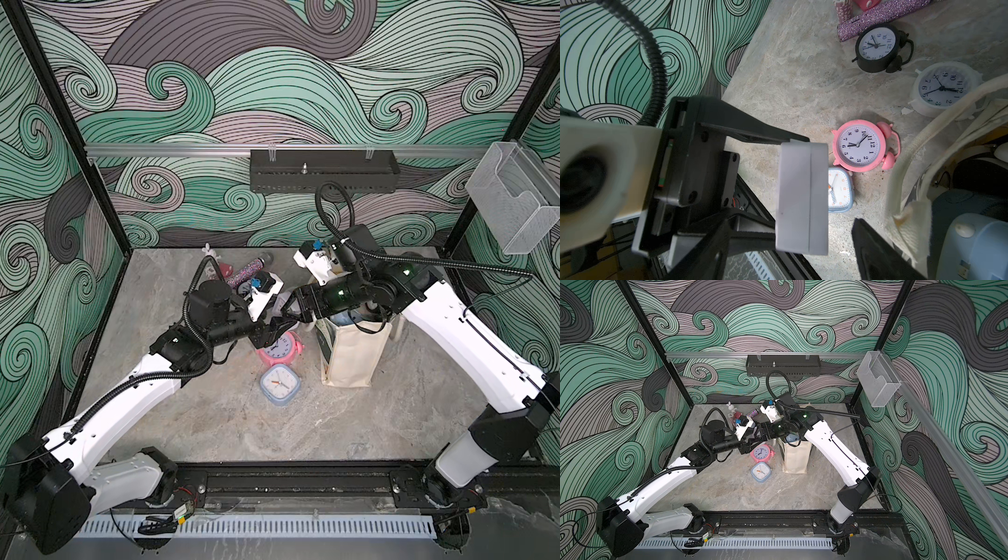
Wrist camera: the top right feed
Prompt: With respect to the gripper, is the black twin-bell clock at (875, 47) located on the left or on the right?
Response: right

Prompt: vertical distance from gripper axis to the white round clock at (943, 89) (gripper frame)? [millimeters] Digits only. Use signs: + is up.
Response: 35

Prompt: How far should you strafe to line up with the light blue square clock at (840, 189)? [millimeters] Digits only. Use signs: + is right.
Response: 115

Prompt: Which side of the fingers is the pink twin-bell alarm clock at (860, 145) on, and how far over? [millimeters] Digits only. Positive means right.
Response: 157

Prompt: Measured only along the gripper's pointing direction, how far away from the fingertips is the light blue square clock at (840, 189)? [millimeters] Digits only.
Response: 207

